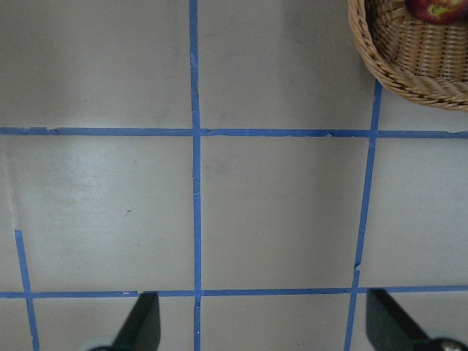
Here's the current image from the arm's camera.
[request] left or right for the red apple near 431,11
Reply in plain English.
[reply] With respect to the fingers, the red apple near 431,11 is located on the right.
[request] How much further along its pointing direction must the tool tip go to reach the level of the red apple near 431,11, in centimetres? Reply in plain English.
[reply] For the fingertips to be even with the red apple near 431,11, the arm must advance 24.3 cm.
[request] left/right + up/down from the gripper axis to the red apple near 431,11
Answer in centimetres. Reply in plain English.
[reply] Aligning the claw with the red apple near 431,11 in the tool frame takes 20.6 cm to the right and 21.6 cm up.
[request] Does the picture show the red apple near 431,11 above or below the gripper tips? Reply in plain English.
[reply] The red apple near 431,11 appears above the gripper tips in the picture.
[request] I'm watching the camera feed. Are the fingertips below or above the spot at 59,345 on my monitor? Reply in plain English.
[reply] The fingertips appear above the spot at 59,345 in the camera image.
